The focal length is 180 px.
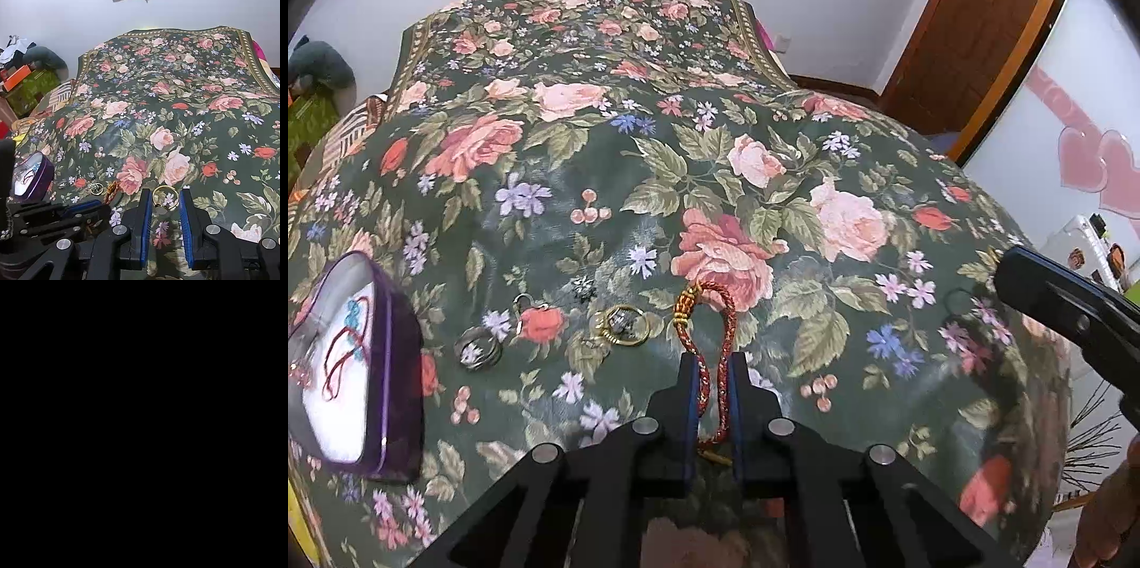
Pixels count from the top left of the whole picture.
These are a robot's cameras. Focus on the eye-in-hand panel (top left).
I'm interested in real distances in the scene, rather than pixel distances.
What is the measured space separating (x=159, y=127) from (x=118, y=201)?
0.397ft

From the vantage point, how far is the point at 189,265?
0.205 feet

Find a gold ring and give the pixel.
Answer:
[165,196]

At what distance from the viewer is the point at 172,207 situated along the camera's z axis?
0.155 metres

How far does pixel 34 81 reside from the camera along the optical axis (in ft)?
4.692

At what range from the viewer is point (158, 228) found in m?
0.140

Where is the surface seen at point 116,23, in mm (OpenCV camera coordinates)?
(-232, -984, 1313)

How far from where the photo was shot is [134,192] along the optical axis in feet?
0.736

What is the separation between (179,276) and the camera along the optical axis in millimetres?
97

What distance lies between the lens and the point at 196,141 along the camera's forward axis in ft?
0.670

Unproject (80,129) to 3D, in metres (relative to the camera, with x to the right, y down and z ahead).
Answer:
(-0.110, -0.020, 0.324)

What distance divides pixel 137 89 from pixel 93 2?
1.335 meters

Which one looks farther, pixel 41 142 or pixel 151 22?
pixel 151 22

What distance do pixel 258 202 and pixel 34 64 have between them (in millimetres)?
1833

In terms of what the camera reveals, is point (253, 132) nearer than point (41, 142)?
Yes

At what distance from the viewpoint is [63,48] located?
1.513m

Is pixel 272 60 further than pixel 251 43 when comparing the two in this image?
Yes
